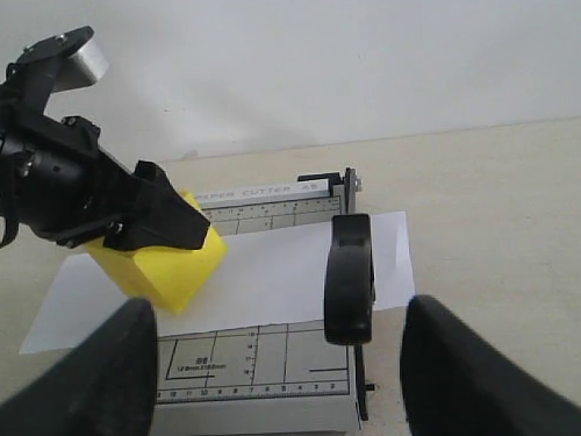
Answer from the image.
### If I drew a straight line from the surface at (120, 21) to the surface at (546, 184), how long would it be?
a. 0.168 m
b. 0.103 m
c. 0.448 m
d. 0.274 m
c.

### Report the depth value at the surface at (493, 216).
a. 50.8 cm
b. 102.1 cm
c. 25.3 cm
a.

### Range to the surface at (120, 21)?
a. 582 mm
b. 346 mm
a.

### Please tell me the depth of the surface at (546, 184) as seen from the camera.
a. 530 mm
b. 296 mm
a.

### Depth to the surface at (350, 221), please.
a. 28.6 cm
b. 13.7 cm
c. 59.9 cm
a.

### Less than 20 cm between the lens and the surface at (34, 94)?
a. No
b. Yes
a.

